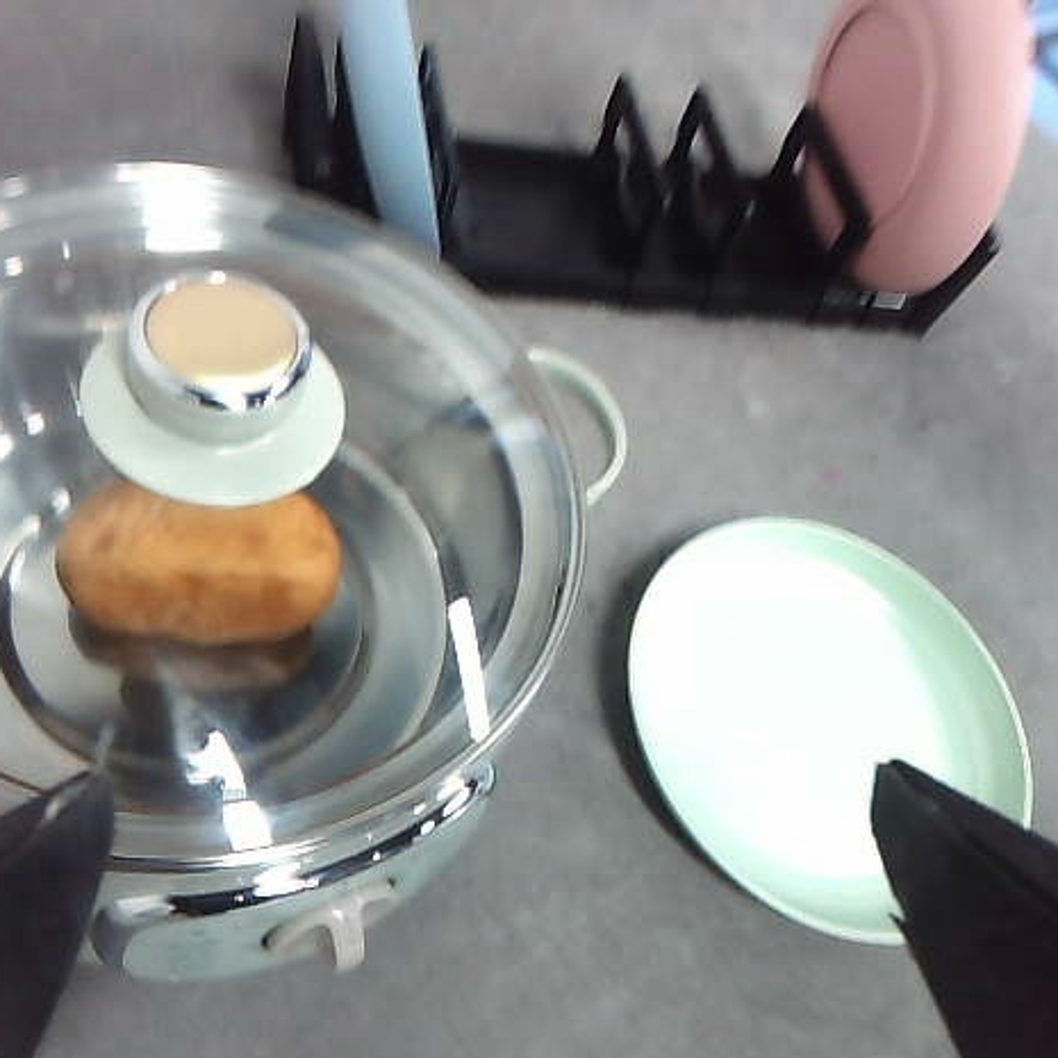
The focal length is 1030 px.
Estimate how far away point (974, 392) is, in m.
0.66
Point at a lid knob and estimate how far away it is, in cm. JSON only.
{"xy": [221, 351], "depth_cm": 26.9}
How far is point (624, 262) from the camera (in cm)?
60.9
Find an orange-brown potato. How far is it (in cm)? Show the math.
Location: (196, 565)
Edge pixels: (55, 557), (341, 574)
Span in the image = sqrt((341 - 55)**2 + (574 - 557)**2) = 287 px
Physical span ~ 9.4 cm
Depth = focal length * physical span / span in the image = 1030 * 9.4 / 287 = 33.7 cm
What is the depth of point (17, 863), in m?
0.09
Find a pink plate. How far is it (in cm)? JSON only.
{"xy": [920, 126], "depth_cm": 54.0}
